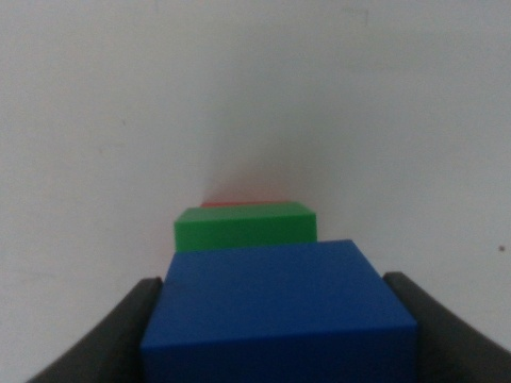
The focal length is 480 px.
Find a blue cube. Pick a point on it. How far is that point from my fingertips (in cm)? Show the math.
Where the fingertips would meet: pixel (284, 309), depth ≈ 11.9 cm
Blue cube: pixel (283, 313), depth ≈ 10.6 cm
Forward = object depth - fingertip depth = 10.6 - 11.9 = -1.3 cm
Right of the fingertips ≈ -0.1 cm
Down from the fingertips ≈ -0.2 cm
Distance = √(forward² + right² + down²) = √((-1.3)² + (-0.1)² + (-0.2)²) = 1.3 cm
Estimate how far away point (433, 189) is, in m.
0.28
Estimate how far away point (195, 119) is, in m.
0.27
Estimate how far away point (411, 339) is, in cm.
9.5
